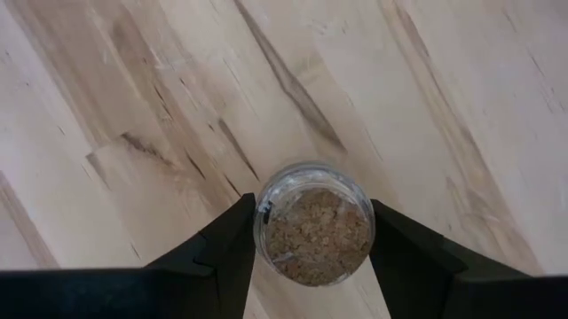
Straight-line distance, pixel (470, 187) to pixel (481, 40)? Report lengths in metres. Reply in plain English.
Best guess: 0.071 meters.

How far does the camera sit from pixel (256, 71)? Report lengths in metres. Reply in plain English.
Pixel (256, 71) sits about 0.143 meters away.

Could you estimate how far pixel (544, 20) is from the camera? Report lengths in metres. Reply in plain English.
I'd say 0.134 meters.

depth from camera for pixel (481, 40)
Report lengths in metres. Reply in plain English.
0.136 meters.

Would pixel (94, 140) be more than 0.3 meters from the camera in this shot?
Nope

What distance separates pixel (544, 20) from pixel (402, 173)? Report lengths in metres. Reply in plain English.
~0.096 meters

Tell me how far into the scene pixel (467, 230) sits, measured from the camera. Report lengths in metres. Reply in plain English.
I'd estimate 0.143 meters.

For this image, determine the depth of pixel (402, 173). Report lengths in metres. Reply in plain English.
0.143 meters from the camera.

